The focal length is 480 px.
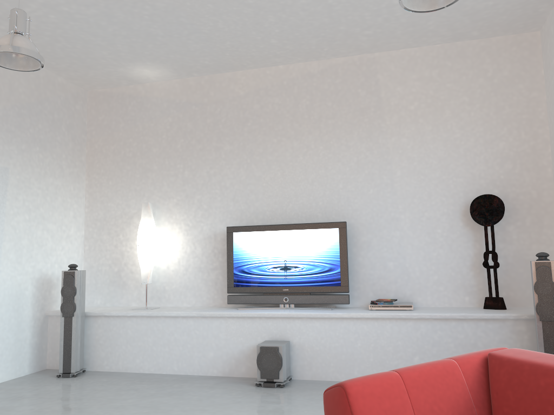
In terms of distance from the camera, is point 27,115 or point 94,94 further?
point 94,94

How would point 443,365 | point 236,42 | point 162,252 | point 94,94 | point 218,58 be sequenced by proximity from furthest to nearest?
1. point 94,94
2. point 162,252
3. point 218,58
4. point 236,42
5. point 443,365

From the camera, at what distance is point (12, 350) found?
5.02 m

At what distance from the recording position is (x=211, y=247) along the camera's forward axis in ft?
18.8

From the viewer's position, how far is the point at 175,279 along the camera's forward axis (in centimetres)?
583

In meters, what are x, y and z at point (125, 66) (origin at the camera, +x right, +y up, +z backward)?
(-1.79, 1.67, -5.68)

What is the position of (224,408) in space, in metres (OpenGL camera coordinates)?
(-0.41, -1.60, -3.81)

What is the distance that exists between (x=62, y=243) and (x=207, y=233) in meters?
1.77

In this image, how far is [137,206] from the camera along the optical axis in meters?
6.07

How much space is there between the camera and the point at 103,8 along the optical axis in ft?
14.5

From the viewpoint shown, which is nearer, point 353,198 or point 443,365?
point 443,365

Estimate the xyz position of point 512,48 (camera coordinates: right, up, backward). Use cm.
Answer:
(249, 169, -509)

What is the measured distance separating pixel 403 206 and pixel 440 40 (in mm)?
1837

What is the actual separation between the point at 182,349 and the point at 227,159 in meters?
2.25

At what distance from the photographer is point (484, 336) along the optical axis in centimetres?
432

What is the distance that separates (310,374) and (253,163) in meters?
2.47

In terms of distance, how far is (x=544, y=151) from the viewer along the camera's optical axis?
4898 mm

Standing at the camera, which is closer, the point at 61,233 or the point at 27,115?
the point at 27,115

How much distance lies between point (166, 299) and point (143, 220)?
1.02 metres

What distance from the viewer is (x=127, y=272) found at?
6.01 metres

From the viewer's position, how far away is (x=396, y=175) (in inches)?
207

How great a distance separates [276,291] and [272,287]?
0.21 ft

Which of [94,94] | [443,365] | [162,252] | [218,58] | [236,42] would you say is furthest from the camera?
[94,94]
